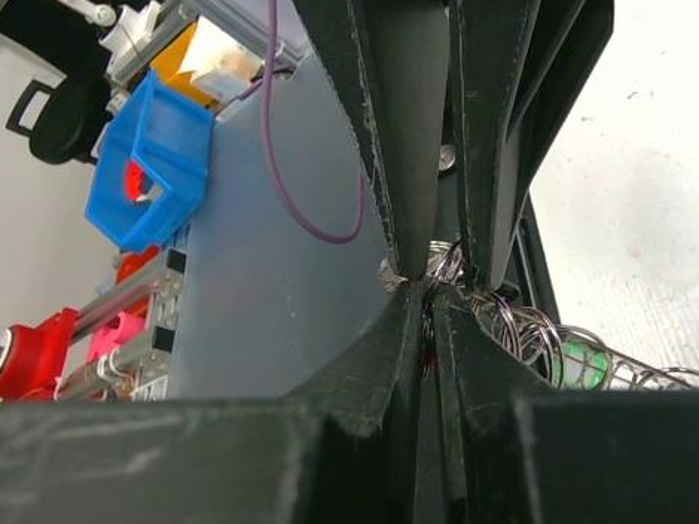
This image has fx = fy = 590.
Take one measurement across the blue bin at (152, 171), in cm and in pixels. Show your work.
Actual size ≈ 24.9 cm
Edge pixels: (104, 234), (198, 104)
Apparent size = √((198 - 104)² + (234 - 104)²) = 160 px
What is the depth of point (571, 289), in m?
0.44
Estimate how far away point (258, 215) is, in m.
0.77
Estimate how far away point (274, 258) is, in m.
0.70
